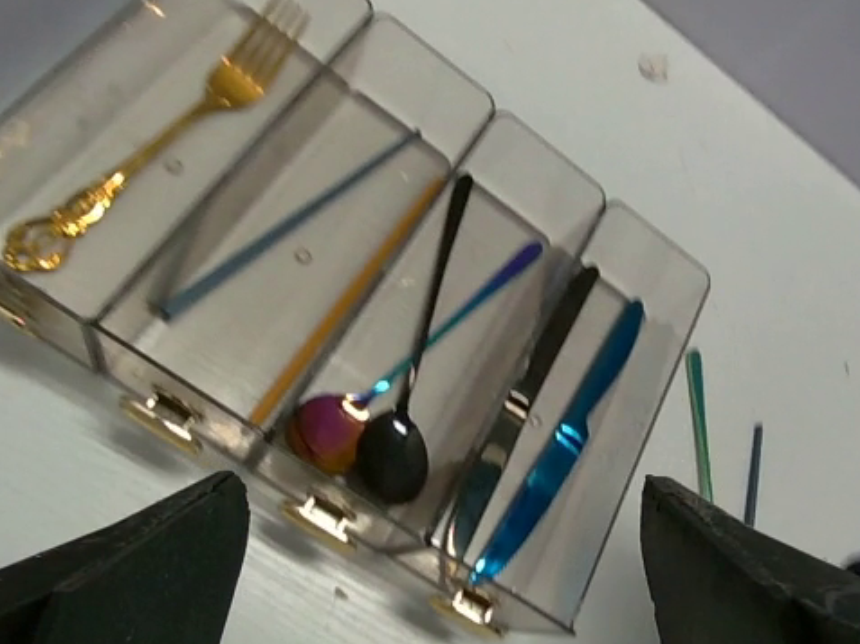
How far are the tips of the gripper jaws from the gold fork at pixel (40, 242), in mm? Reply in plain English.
The Euclidean distance from the gripper fingertips to the gold fork at pixel (40, 242) is 277 millimetres.
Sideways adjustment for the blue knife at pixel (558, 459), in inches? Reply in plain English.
Compared with the fingertips, the blue knife at pixel (558, 459) sits off to the side by 2.2 inches right.
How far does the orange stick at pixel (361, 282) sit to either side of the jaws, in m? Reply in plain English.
The side-to-side move that centers the gripper on the orange stick at pixel (361, 282) is 0.053 metres left.
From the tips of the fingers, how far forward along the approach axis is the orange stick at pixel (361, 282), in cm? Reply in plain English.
Measured along the approach axis, the fingertips are short of the orange stick at pixel (361, 282) by 21.6 centimetres.
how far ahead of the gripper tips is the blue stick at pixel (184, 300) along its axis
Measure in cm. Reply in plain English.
Along the tool axis, the blue stick at pixel (184, 300) sits beyond the tool tip by 17.8 centimetres.
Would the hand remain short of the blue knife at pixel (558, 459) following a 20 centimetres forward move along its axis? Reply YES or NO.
NO
